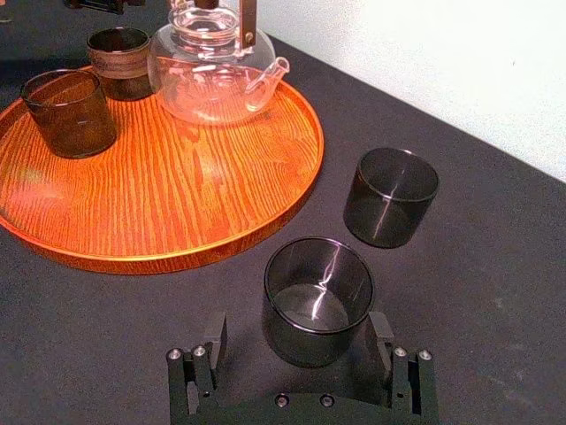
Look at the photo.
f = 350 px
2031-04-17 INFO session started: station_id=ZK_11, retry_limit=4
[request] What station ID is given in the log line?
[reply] ZK_11
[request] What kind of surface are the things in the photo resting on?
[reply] A dark tabletop
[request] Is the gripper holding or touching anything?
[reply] A dark cup sits between the gripper's fingers, but it's not clear whether they are touching it.
[request] Which object lies further away from the lens, pixel (407, 27) or pixel (126, 220)?
[reply] Pixel (407, 27)
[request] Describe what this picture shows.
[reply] A gripper is positioned around a dark cup near another cup, with a round wooden tray holding a clear glass teapot and two more cups behind.
